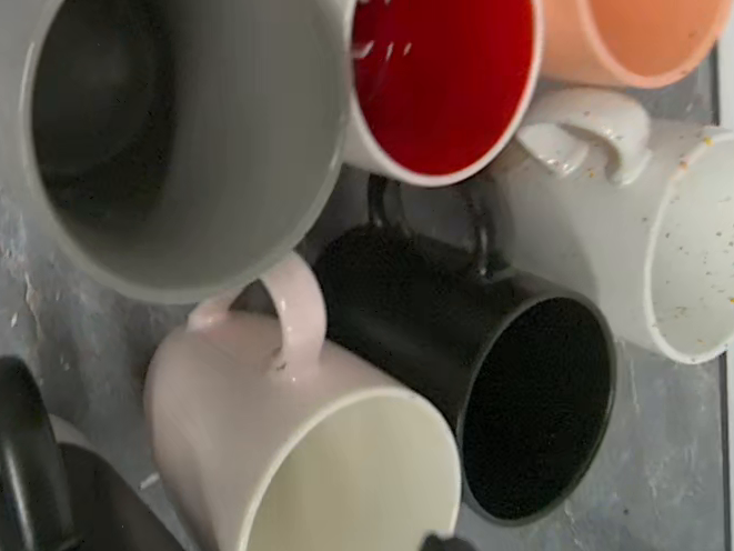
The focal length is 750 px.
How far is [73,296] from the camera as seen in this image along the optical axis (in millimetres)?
263

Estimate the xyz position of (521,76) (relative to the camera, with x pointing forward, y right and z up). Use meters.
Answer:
(0.264, 0.050, 0.065)

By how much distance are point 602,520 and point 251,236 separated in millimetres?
401

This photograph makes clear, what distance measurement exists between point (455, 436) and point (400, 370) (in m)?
0.03

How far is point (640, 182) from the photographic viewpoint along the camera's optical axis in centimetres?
31.1

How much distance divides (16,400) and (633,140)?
230 mm

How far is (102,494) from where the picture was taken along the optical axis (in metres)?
0.21

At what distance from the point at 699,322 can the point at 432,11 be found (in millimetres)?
177

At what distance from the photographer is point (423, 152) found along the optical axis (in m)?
0.26

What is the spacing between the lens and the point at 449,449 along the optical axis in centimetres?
25.2

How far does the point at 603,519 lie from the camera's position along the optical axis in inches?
20.57

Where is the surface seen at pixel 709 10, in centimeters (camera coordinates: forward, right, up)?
(30.0, 12.4, 9.5)

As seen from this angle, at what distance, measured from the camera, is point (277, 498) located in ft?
0.87

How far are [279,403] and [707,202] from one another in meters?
0.23

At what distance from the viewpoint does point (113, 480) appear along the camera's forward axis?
0.23m

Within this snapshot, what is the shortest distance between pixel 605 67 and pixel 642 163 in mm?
55

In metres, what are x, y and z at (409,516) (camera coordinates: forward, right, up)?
(0.262, 0.010, -0.070)

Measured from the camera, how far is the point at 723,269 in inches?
14.54
